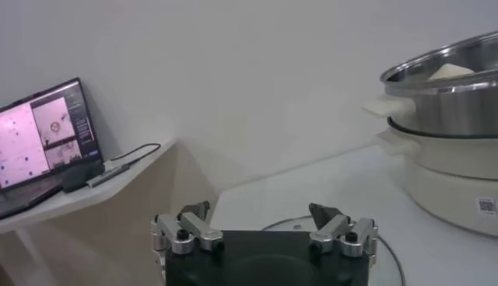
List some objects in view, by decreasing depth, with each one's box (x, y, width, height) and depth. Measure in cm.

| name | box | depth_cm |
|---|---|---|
| black laptop | [0, 78, 102, 140] | 72.9 |
| white electric cooking pot | [376, 127, 122, 53] | 29.6 |
| stainless steel steamer pot | [366, 32, 132, 107] | 27.9 |

